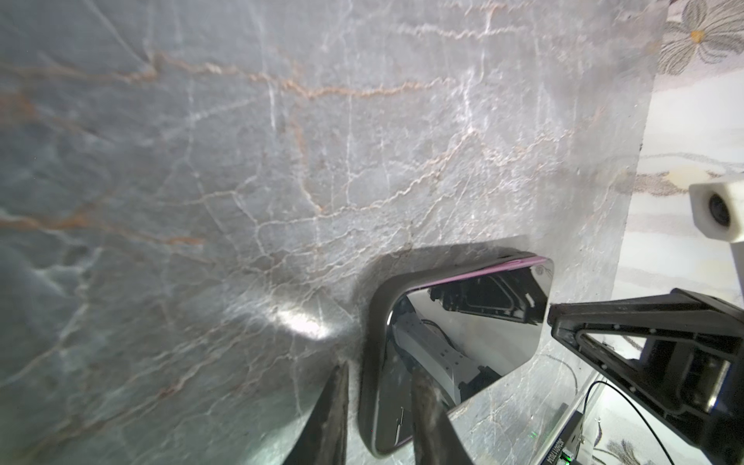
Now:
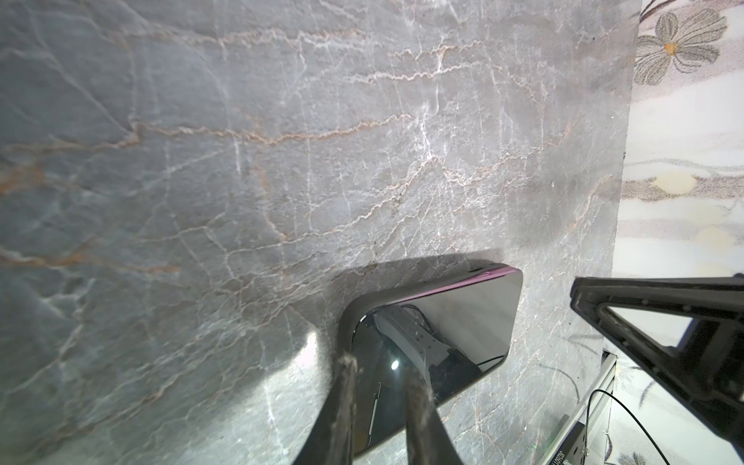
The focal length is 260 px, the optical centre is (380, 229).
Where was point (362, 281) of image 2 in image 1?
[396, 264]
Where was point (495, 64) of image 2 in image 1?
[539, 32]
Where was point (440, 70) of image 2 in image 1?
[487, 31]
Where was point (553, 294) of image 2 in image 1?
[567, 286]
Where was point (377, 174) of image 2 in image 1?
[418, 145]
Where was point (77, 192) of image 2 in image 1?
[79, 135]
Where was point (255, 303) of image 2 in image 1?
[286, 285]
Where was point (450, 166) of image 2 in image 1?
[489, 143]
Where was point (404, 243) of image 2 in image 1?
[439, 225]
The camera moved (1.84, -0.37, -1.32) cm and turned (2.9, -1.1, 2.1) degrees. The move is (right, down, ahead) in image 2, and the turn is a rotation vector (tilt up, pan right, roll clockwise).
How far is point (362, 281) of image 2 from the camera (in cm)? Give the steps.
Same point in image 1: (396, 264)
Lens distortion: small
Corrected for the turn = (396, 264) rotated by (-2.9, 1.1, -2.1) degrees = (403, 277)
Disparity in x = 403 - 362 = 41 px
Pixels from centre = 403 - 380 = 23 px
Depth = (focal length * move right - pixels from centre * move ahead) / disparity = (260 * 1.84 - 23 * (-1.32)) / 41 = (478.4 - (-30.36)) / 41 = 508.76 / 41 = 12.4 cm
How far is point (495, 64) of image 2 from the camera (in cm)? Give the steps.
Same point in image 1: (539, 32)
Lens distortion: small, but non-square pixels can throw off triangulation
Depth: about 17.2 cm
